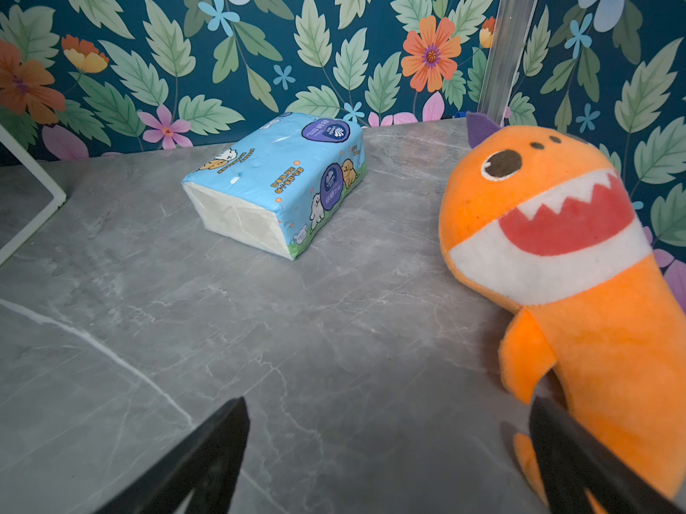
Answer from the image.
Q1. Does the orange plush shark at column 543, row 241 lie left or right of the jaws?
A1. Right.

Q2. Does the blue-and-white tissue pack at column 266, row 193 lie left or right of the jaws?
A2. Left.

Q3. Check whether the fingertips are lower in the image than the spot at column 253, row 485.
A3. No.

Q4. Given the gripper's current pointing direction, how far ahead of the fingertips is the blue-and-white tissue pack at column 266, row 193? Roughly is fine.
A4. 14 cm.

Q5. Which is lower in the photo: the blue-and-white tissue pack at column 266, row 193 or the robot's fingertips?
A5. The robot's fingertips.

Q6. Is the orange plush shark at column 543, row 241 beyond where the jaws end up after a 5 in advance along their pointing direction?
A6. No.

